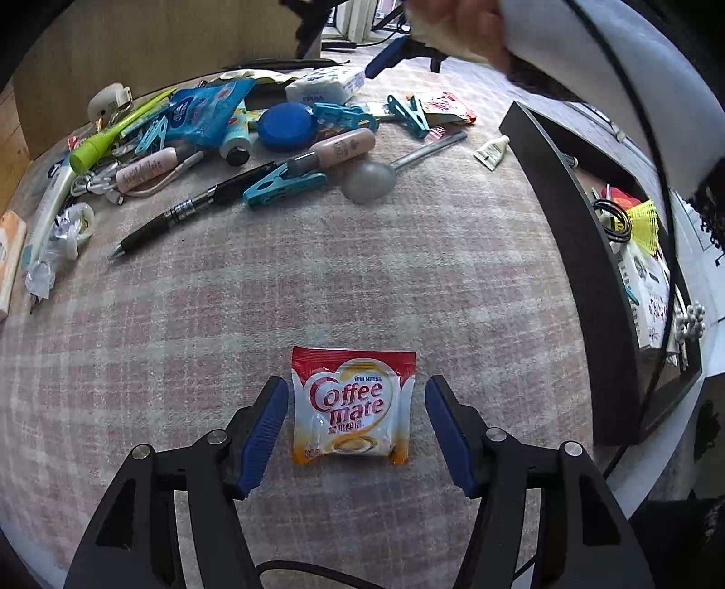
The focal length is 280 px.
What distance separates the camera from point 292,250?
0.519 feet

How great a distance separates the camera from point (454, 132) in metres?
0.230

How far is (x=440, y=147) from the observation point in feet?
0.704

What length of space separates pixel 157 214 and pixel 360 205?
14.7 centimetres

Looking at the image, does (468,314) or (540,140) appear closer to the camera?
(468,314)

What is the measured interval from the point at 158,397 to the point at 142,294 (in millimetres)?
64

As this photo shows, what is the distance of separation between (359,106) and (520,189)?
0.169m

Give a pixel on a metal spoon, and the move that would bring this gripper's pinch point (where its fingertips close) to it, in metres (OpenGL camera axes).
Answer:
[390, 170], offset (0.024, 0.138, -0.060)

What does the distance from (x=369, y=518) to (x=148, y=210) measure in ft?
0.807

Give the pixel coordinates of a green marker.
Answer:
[113, 136]

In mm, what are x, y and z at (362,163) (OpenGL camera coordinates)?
(3, 107, -188)

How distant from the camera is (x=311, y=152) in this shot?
0.533 ft

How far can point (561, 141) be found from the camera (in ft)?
0.792

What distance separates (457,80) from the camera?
297mm

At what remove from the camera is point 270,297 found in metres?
0.147

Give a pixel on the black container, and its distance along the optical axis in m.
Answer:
(589, 254), 0.164 m

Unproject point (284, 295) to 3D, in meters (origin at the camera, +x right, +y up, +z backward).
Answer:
(-0.040, 0.007, -0.148)

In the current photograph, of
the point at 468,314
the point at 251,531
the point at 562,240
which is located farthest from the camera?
the point at 562,240

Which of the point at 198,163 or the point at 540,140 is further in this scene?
the point at 540,140

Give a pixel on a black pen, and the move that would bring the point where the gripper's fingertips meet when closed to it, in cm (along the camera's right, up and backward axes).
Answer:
(195,209), offset (-10.7, 10.0, -2.2)

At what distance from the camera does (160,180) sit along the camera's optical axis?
16.3cm
